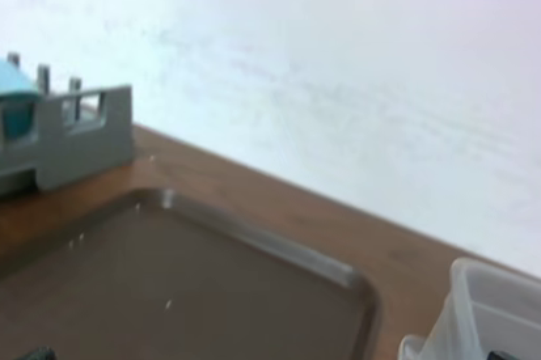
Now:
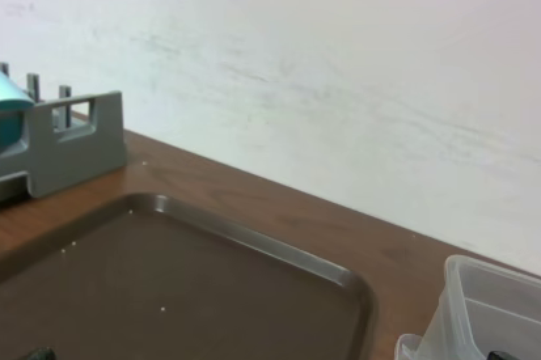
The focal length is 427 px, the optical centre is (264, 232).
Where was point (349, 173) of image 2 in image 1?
[356, 173]
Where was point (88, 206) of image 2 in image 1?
[95, 199]
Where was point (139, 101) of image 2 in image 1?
[149, 95]
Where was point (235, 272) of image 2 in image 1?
[240, 270]
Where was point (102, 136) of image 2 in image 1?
[111, 130]
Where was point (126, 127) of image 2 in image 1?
[135, 121]
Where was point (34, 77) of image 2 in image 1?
[45, 69]
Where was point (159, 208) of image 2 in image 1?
[166, 204]
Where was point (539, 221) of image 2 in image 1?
out of view
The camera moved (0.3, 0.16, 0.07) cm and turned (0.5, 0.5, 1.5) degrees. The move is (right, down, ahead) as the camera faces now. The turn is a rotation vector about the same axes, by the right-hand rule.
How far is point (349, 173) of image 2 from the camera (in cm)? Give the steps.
Same point in image 1: (356, 173)
Lens distortion: small
Corrected for the turn = (356, 173) rotated by (-0.5, -0.5, -1.5) degrees = (350, 175)
Shift in y = 175 - 173 = 2 px, too small to triangulate
Depth ≈ 60.1 cm
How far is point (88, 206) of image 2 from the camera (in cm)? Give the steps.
Same point in image 1: (95, 199)
Lens distortion: small
Corrected for the turn = (95, 199) rotated by (-0.5, -0.5, -1.5) degrees = (90, 207)
Shift in x = 90 - 88 = 2 px, too small to triangulate
Depth ≈ 46.8 cm
